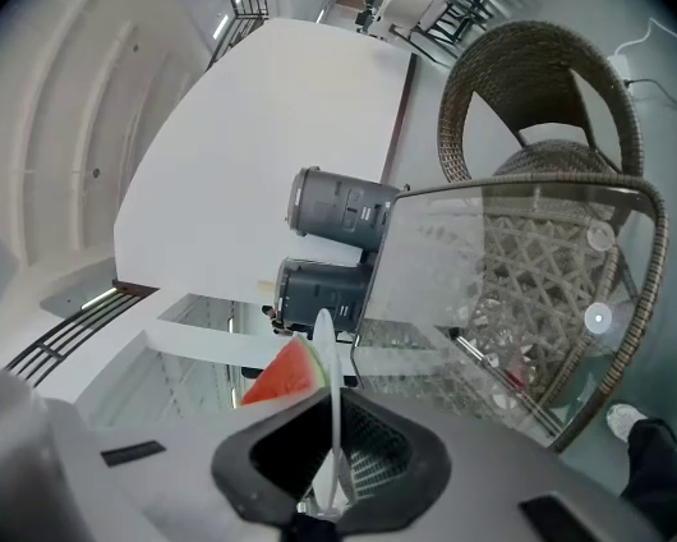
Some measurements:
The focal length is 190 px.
How far from the camera would you say the point at [253, 184] is? In meters, please. Tell me briefly.
Depth: 1.97 m.
What is the distance between the camera and the point at [374, 128]? In meters, please. Tell me briefly.
It's about 2.06 m away.
Could you estimate how far the point at [443, 202] is from the camera? In meters, please. Tell me briefly.
Looks like 0.36 m.
Who's closer to the camera, the point at [409, 370] or the point at [213, 295]? Tell me briefly.
The point at [409, 370] is the nearer one.
Find the distance between the point at [178, 409] and the camera. In meters, please. Tell me briefly.
Its depth is about 1.99 m.
How far away does the point at [164, 243] sit from the point where this was shot? In meters, please. Tell me briefly.
The depth is 1.90 m.
